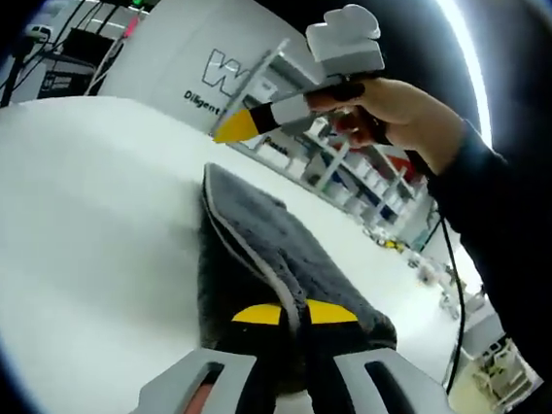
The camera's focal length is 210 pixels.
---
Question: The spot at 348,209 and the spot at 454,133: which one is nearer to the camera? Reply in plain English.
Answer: I'd say the spot at 454,133.

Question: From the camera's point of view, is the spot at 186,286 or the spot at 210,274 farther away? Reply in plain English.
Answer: The spot at 210,274 is further.

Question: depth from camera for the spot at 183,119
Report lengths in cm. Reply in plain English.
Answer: About 227.5 cm from the camera.

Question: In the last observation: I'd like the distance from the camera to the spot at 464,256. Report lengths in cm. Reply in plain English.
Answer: 355.1 cm from the camera.

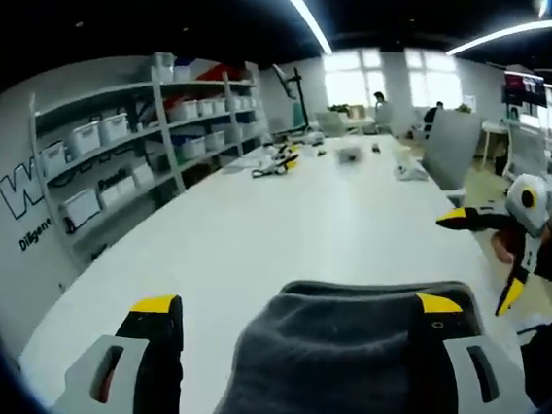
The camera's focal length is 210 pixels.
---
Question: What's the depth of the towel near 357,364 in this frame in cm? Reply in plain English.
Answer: It's about 18.1 cm away.

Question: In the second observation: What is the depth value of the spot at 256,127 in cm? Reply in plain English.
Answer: About 430.3 cm from the camera.

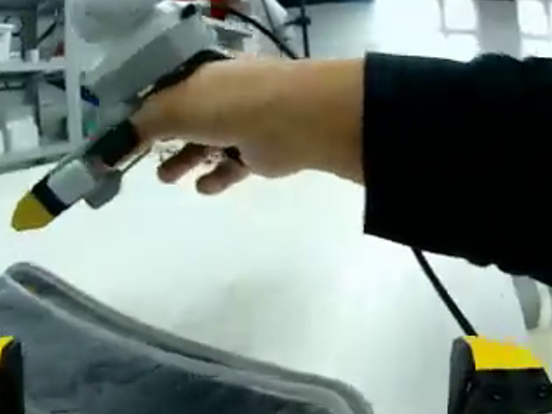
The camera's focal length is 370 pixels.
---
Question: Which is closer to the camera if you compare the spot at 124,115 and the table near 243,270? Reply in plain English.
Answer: It's the spot at 124,115.

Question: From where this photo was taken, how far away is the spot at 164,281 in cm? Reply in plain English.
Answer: Somewhere near 31.9 cm.

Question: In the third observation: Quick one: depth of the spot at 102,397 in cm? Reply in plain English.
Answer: About 15.9 cm from the camera.

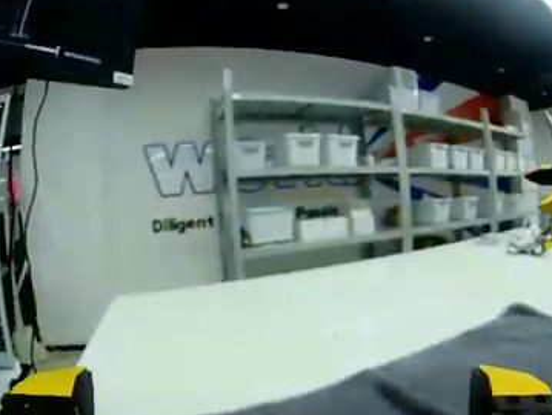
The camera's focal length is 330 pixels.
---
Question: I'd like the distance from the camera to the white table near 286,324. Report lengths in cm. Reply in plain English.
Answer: Roughly 65.8 cm.

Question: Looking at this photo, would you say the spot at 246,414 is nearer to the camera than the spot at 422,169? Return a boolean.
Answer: true

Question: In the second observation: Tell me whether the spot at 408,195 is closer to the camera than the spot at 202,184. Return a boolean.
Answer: true

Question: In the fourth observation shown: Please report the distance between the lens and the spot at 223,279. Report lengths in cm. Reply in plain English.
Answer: The camera is 279.1 cm from the spot at 223,279.

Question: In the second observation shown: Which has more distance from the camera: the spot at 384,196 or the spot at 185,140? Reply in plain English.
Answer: The spot at 185,140 is the more distant one.

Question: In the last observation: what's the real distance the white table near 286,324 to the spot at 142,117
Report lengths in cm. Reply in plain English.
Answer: About 248.5 cm, straight-line.

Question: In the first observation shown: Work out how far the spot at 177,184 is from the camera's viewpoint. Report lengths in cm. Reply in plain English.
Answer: The depth is 27.8 cm.

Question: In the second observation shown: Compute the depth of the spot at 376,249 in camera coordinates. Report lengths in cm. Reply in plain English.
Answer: 38.0 cm.

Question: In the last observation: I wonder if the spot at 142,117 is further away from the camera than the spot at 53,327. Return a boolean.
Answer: true

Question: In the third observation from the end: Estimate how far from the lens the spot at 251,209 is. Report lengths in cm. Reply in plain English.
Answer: The spot at 251,209 sits about 68.2 cm away.

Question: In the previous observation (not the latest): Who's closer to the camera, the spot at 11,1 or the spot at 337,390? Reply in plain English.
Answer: The spot at 337,390 is the nearer one.

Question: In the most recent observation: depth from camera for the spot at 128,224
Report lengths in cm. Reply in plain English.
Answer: Estimated at 249.9 cm.

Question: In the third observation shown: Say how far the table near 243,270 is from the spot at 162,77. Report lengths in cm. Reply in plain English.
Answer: 20.6 cm

